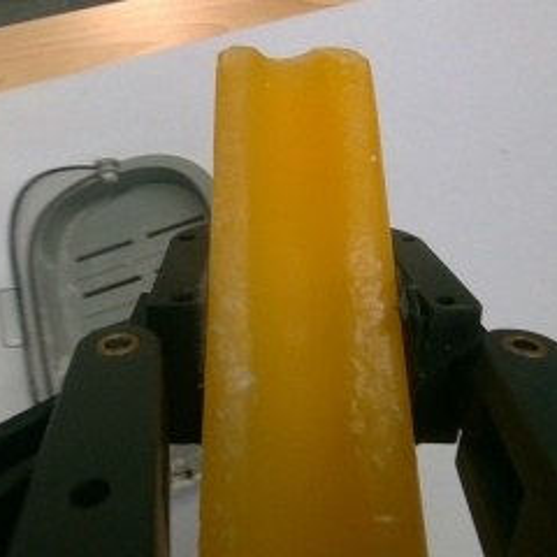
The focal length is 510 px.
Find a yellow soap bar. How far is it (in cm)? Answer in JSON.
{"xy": [309, 467], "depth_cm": 7.3}
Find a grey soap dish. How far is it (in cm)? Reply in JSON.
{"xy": [100, 214], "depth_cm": 21.1}
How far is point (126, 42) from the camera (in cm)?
29.9
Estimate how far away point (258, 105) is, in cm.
9.7
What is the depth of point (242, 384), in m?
0.077
